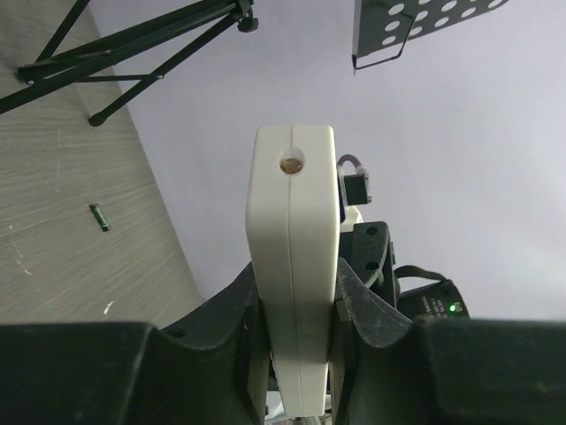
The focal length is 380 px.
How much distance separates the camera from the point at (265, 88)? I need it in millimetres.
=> ~757 mm
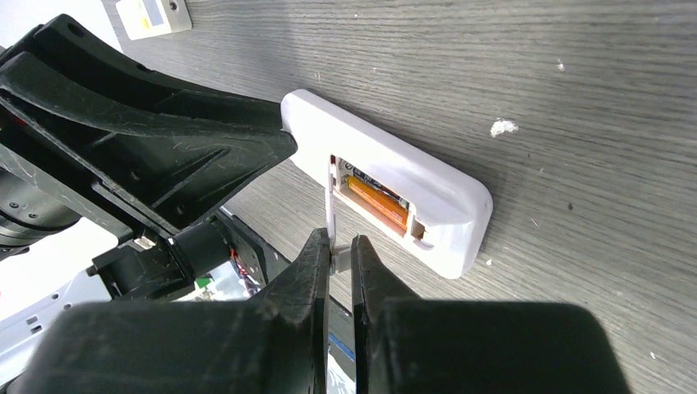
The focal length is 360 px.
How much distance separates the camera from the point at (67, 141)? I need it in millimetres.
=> ~148 mm
